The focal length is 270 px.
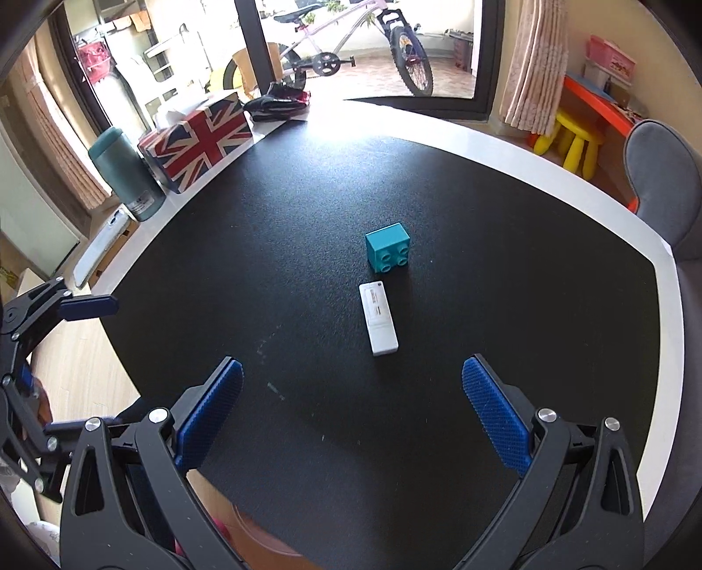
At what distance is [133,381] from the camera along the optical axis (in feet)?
0.649

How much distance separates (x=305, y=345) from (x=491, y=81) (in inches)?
57.64

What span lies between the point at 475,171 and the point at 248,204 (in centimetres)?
28.0

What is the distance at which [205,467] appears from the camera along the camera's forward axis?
157 millimetres

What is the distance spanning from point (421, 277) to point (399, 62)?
138.4 cm

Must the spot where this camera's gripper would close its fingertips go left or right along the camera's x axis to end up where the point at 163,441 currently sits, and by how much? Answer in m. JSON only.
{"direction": "left", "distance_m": 0.054}

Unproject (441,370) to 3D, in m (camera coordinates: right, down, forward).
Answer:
(0.066, 0.063, 0.183)

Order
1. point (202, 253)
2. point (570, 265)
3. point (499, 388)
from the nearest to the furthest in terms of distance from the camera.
point (499, 388) → point (570, 265) → point (202, 253)

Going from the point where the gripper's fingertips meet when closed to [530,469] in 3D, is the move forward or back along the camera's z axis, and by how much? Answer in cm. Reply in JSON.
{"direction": "back", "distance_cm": 8.5}

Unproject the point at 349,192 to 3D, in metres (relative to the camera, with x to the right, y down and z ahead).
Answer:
(-0.001, -0.101, 0.287)

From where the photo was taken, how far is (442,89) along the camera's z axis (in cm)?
137.1

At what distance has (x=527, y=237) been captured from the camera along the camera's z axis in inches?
9.17

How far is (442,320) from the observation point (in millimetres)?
203

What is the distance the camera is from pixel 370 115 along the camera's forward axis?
0.385 meters

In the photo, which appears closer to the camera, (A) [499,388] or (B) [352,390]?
(A) [499,388]

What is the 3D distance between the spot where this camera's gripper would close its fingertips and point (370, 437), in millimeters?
79

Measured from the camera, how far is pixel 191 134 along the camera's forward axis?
11.79 inches

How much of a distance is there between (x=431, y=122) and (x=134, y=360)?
0.511 metres

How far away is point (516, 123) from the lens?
34.72 inches

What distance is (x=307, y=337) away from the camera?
208 millimetres

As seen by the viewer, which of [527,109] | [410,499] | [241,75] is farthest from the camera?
[241,75]

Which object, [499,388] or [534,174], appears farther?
[534,174]

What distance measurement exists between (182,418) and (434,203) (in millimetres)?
276

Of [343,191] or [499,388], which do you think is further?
[343,191]

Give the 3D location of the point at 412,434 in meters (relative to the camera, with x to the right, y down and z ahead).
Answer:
(0.043, 0.104, 0.163)

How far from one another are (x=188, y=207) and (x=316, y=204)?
19.4 centimetres

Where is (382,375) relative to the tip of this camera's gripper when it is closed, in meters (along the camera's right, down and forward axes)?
(0.022, 0.030, 0.058)
